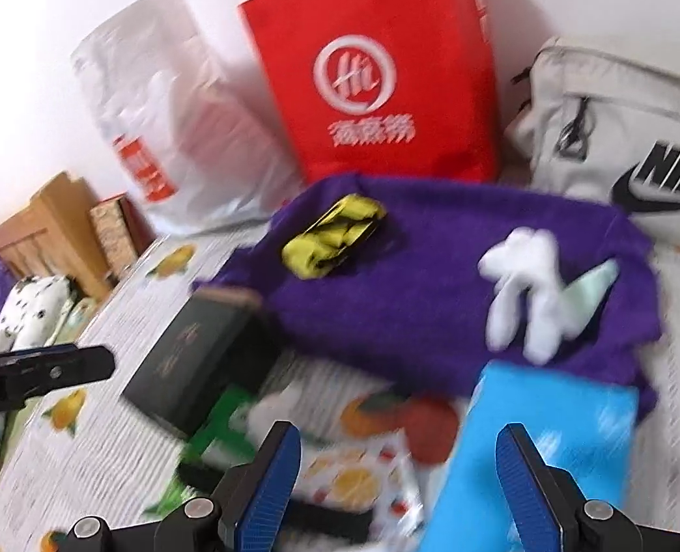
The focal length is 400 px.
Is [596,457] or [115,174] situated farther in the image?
[115,174]

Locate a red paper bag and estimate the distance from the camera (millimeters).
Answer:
(384, 74), 353 millimeters

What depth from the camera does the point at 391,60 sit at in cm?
34.1

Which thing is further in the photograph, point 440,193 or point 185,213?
point 185,213

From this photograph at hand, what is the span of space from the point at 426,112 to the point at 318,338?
0.783 ft

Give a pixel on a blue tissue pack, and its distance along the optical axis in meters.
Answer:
(473,530), 0.138 meters

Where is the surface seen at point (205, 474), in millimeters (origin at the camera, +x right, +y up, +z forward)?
(-92, -124, 228)

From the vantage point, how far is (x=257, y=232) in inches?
19.76

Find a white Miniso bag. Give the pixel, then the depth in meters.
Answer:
(176, 107), 0.398 meters

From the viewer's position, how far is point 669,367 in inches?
8.08

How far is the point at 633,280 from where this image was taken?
0.231 m

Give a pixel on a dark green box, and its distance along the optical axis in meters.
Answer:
[195, 354], 0.272 meters

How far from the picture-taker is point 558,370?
226 mm

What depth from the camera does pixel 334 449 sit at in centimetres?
23.0

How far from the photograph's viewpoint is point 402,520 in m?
0.201

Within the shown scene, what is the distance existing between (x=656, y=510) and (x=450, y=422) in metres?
0.148

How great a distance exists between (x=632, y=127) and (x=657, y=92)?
0.045 m

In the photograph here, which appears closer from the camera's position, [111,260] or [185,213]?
[185,213]

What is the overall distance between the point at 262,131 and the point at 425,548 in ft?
1.566

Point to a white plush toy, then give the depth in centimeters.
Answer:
(521,295), 23.4 centimeters

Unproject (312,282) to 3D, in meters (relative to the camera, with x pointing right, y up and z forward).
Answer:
(-0.026, -0.006, 0.383)

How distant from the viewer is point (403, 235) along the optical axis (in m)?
0.397

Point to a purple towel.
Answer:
(423, 282)
